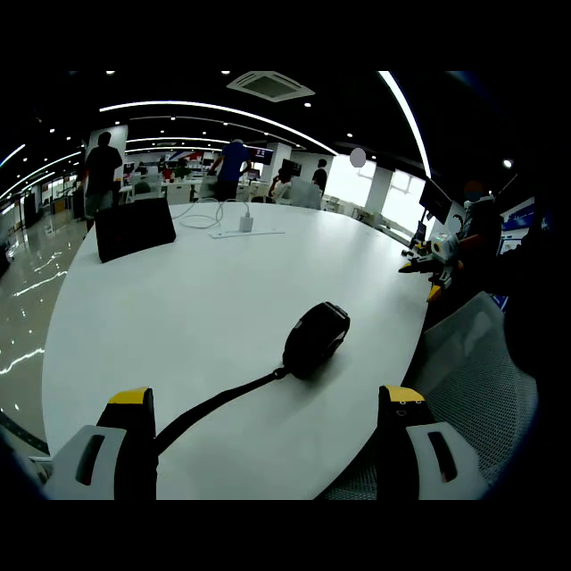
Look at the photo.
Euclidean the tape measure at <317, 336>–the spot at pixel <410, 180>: 19.6 ft
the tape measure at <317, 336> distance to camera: 0.6 ft
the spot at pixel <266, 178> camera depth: 18.1 ft
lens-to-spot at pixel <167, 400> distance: 0.5 ft
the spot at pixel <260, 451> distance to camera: 0.5 ft
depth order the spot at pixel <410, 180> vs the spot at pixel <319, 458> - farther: the spot at pixel <410, 180>
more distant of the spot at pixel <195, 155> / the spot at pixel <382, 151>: the spot at pixel <195, 155>
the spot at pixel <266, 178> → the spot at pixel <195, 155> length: 9.4 ft
